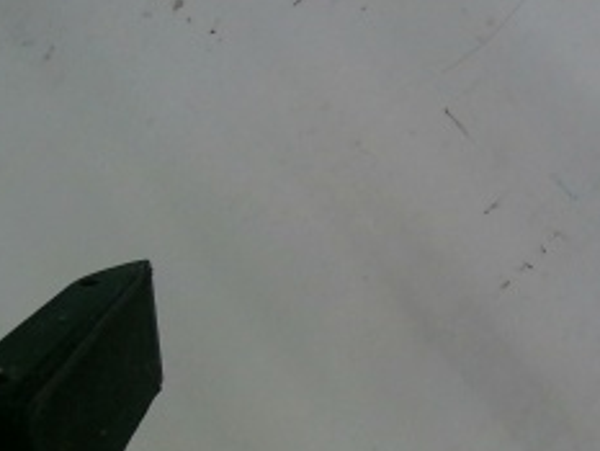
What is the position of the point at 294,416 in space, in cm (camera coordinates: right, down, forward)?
(-0.2, 8.0, 23.3)

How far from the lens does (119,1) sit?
278mm

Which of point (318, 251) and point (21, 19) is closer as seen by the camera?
point (318, 251)

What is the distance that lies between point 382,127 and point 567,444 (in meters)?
0.149

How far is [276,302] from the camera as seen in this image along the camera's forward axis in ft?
0.792

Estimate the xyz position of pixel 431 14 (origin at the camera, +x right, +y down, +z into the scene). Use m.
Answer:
(0.057, -0.091, 0.243)

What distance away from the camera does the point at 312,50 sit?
0.253 meters

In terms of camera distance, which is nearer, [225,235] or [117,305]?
[117,305]

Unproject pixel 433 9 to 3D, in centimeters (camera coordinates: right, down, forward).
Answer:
(5.8, -9.4, 24.3)

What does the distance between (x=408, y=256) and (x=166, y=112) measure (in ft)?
0.422

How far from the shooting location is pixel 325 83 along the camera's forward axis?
24.9 cm

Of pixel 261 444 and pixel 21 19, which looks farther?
pixel 21 19

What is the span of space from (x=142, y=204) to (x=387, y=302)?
0.119 metres

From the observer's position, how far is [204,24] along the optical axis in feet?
0.874

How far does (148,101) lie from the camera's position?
0.878 feet

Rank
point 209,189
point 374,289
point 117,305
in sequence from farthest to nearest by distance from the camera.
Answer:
point 209,189 > point 374,289 > point 117,305

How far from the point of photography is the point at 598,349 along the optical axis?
0.210 metres

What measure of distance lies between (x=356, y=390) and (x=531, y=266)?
88mm

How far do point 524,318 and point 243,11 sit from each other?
183mm

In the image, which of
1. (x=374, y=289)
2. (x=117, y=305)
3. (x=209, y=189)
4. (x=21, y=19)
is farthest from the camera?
(x=21, y=19)

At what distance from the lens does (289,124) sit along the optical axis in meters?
0.250

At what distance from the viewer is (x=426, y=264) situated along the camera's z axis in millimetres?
229

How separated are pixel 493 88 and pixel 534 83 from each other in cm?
1.7
